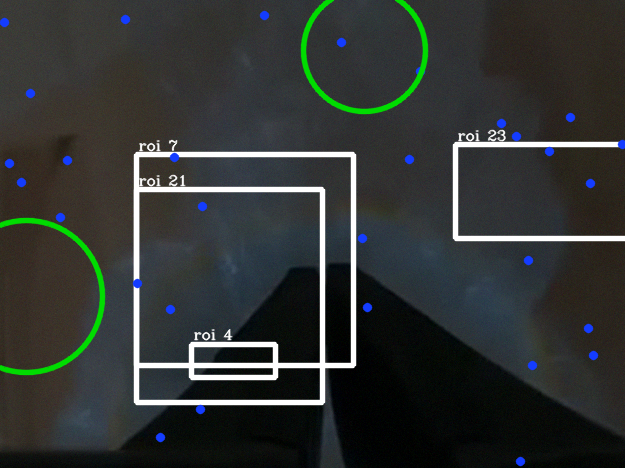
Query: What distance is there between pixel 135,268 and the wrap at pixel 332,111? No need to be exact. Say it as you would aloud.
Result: Eight centimetres
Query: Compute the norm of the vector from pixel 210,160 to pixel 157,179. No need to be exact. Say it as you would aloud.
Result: Two centimetres
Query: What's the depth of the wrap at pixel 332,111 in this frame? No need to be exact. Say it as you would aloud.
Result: Twenty-four centimetres
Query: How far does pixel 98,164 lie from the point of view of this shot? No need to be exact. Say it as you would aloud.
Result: Twenty-four centimetres
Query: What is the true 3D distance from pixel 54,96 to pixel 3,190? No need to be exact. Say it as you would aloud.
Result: Four centimetres
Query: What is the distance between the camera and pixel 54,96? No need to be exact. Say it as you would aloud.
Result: Twenty-four centimetres
